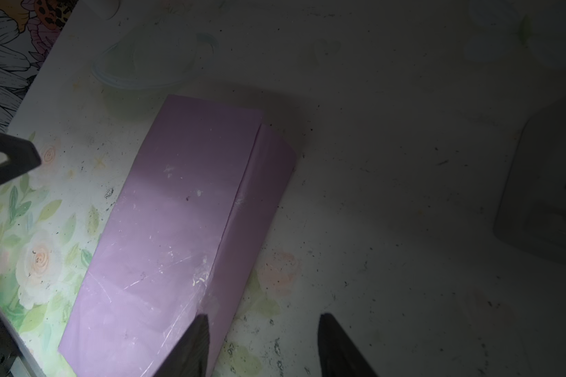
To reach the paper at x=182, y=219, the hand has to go left.
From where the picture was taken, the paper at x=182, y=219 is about 208 millimetres away.
